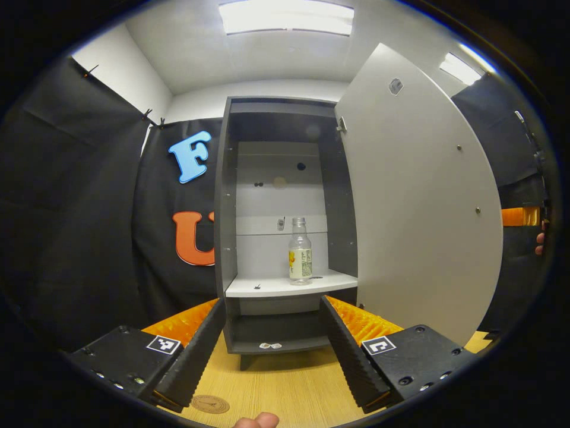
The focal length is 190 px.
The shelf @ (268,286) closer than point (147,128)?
Yes
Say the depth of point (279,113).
Maybe 0.502 m.
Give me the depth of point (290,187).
0.718 m or so.
